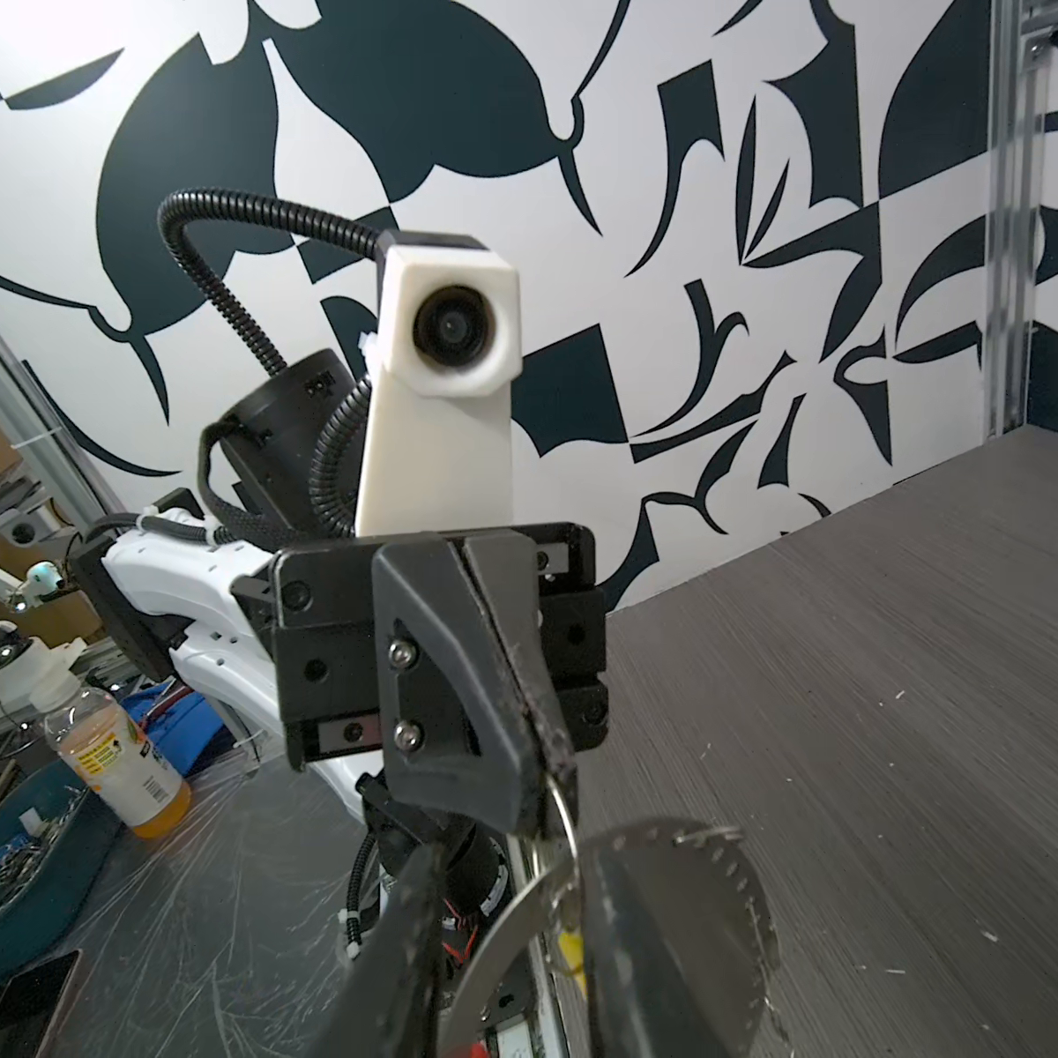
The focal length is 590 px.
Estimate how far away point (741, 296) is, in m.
0.656
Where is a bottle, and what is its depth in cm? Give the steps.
Location: (93, 733)
Opposite edges: (66, 703), (173, 826)
Size in pixels = sqrt((173 - 66)^2 + (826 - 703)^2) = 163 px
Physical size ≈ 16.9 cm
Depth = focal length * physical size / size in pixels = 590 * 16.9 / 163 = 61.2 cm
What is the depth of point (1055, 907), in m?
0.345
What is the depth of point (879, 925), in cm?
36.8
